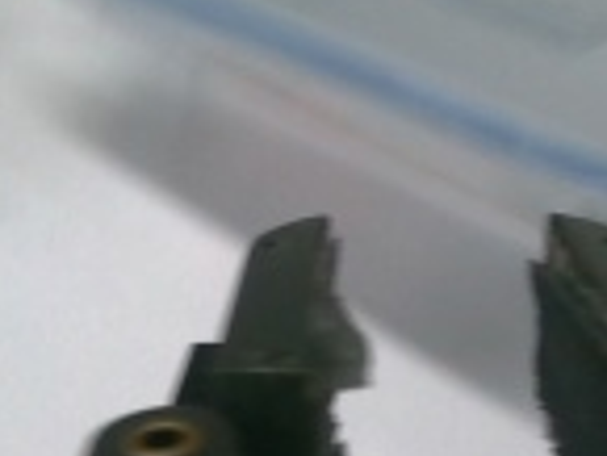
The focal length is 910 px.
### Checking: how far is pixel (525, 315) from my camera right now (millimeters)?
201 millimeters

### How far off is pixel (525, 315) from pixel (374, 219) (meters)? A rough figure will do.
0.05 meters

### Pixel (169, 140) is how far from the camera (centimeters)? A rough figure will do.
26 centimeters

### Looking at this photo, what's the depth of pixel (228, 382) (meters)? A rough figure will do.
0.08 meters

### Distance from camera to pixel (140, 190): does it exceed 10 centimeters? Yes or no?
Yes

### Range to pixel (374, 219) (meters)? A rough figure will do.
0.23 meters

